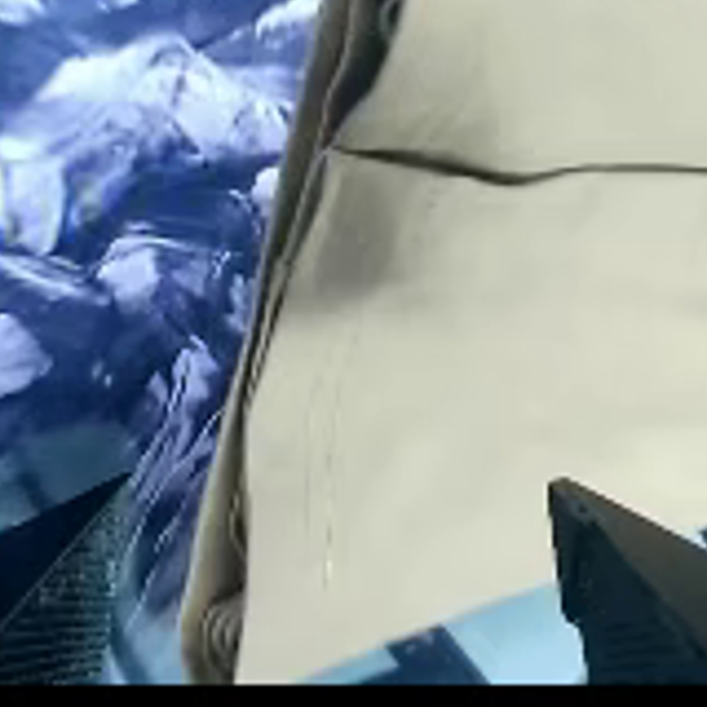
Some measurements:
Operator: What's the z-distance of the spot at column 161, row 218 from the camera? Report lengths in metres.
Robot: I'd estimate 0.209 metres.
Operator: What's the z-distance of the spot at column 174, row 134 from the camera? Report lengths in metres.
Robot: I'd estimate 0.199 metres.
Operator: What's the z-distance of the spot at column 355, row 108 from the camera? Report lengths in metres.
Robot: I'd estimate 0.220 metres.
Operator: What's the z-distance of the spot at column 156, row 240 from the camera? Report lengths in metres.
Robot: I'd estimate 0.211 metres.
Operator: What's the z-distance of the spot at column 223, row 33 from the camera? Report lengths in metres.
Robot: I'd estimate 0.191 metres.
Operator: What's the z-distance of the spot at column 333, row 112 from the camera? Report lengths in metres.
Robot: I'd estimate 0.217 metres.
